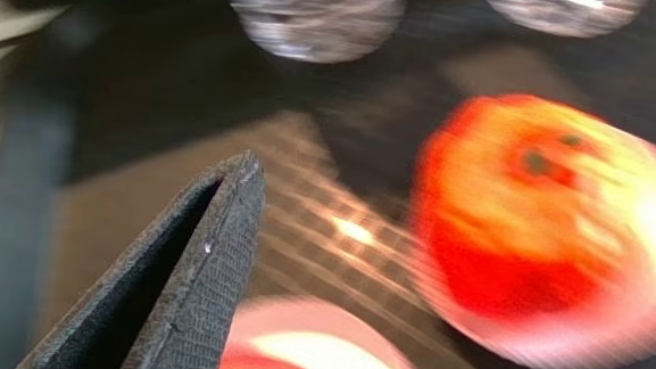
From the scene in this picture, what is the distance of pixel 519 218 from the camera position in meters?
0.217

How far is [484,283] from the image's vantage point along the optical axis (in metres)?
0.224

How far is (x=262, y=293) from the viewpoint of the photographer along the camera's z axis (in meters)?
0.288

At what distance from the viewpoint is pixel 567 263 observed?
0.211 m

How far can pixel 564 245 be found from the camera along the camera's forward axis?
210 mm

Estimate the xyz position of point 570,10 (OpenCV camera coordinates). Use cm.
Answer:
(10.4, -7.5, 30.3)

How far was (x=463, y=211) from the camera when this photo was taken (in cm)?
22.5

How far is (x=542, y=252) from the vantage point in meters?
0.212

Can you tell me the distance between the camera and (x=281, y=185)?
1.020 ft

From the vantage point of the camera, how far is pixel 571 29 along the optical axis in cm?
31.0
